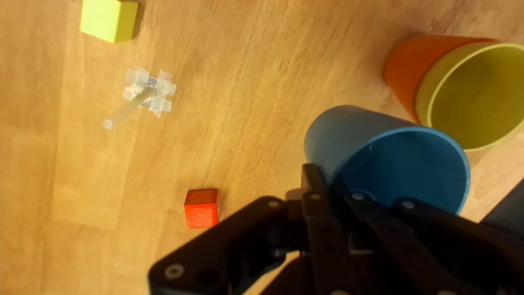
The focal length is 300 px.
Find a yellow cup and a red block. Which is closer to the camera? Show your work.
Yellow cup: pixel (470, 93), depth: about 25.3 cm
Red block: pixel (201, 208), depth: about 34.2 cm
Compare the depths: 25.3 < 34.2
Closer: yellow cup
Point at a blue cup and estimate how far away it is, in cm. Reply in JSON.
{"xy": [394, 159], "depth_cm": 19.8}
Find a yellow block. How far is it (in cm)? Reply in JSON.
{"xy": [108, 14], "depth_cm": 23.8}
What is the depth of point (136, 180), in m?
0.354
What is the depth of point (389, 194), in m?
0.193
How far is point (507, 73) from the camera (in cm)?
22.2
